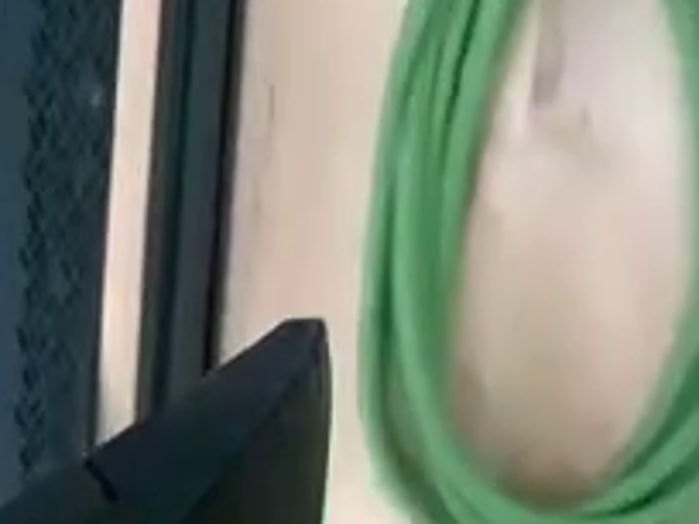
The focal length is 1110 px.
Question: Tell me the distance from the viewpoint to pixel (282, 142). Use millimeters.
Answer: Approx. 355 mm

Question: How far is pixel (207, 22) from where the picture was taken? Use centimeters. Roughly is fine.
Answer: Approx. 35 cm

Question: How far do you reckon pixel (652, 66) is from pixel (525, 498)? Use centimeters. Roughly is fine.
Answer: Approx. 14 cm

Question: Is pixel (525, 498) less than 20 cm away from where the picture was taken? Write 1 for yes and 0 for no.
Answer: 0

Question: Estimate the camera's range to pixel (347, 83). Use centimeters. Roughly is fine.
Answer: Approx. 34 cm

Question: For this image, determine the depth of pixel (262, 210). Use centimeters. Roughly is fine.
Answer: Approx. 36 cm

